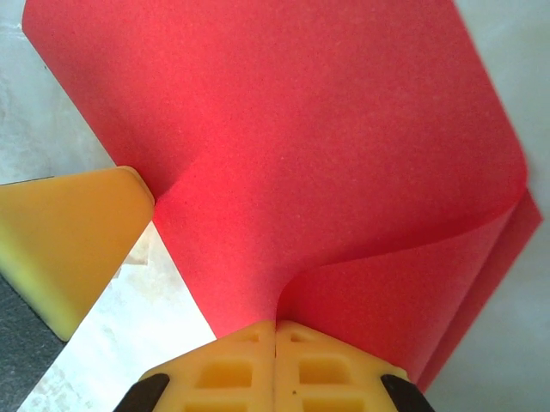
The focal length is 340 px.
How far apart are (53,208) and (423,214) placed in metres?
0.069

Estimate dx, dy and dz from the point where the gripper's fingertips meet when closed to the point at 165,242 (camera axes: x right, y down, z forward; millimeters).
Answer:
(-36, -25, 15)

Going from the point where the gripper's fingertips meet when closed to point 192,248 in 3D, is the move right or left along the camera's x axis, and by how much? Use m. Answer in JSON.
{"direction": "left", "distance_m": 0.025}

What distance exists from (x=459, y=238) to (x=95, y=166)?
0.112 metres

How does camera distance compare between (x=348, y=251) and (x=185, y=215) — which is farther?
(x=185, y=215)

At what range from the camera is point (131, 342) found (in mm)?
152

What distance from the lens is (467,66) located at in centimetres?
4.9

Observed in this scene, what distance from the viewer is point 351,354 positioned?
0.232 ft

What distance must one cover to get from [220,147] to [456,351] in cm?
6.7

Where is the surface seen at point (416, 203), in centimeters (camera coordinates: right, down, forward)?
(2.5, -0.1, 6.0)

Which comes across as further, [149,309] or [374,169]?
[149,309]

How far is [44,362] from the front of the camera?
0.187ft

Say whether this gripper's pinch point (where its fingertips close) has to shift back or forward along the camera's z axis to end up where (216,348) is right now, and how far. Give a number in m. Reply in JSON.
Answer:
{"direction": "back", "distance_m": 0.019}

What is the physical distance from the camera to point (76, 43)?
0.314 ft

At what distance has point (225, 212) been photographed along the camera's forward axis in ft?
0.285

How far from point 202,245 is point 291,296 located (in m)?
0.031

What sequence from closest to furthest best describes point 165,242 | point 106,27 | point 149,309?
point 106,27 < point 165,242 < point 149,309

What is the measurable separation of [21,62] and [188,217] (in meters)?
0.089

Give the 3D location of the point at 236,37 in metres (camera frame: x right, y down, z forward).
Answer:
(-0.008, -0.034, 0.067)

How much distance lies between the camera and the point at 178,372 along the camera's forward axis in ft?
0.210

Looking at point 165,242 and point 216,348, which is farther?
point 165,242

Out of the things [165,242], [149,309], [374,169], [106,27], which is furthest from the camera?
[149,309]

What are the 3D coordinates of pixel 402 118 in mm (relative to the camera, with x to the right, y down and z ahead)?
(21, -15, 56)

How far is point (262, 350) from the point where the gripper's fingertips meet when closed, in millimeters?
22

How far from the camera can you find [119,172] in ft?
0.294

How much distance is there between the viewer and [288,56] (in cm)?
6.3

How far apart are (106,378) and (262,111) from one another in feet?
0.614
